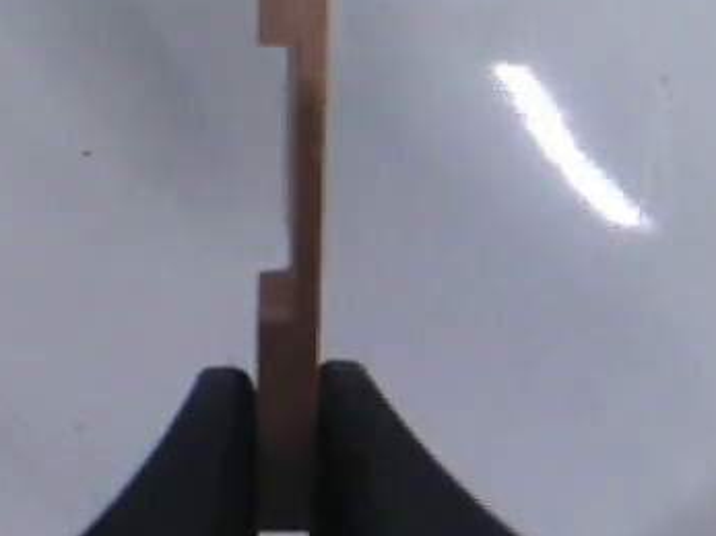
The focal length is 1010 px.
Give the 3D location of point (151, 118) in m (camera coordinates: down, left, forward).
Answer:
(-0.024, 0.033, 0.159)

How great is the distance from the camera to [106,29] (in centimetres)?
15.2

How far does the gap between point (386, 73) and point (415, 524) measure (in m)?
0.09

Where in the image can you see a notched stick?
[300,60]

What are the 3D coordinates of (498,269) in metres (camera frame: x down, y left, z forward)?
(0.000, -0.024, 0.179)

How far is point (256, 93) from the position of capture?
0.16 metres

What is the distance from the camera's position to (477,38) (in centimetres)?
16.1

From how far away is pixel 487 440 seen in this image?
193 mm

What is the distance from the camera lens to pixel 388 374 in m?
0.18

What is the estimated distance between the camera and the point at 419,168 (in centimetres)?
16.9

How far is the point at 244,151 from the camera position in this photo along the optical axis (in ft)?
0.54

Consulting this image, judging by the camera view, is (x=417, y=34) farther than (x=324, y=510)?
Yes

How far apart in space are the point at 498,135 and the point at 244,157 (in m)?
0.04

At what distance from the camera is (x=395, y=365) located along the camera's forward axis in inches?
7.25

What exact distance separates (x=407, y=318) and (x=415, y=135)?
0.110ft

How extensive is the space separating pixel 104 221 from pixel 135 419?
3.9 cm

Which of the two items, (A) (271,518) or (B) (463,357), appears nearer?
(A) (271,518)

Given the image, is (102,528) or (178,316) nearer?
(102,528)
